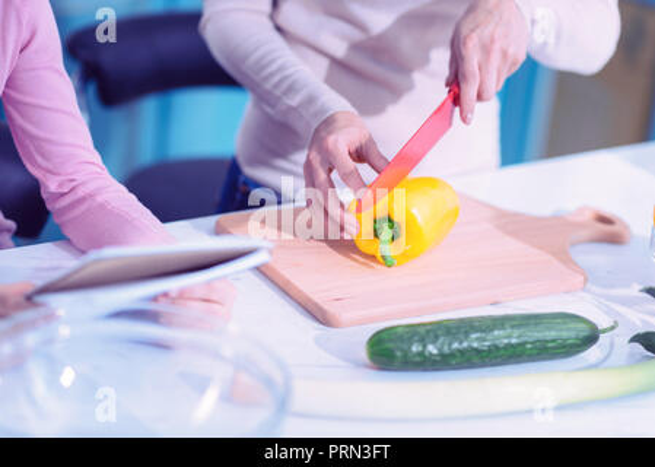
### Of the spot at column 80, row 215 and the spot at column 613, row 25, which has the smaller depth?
The spot at column 80, row 215.

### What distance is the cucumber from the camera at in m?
1.15 m.

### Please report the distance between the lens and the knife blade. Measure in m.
1.30 m.

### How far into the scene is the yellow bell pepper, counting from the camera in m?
1.32 m.

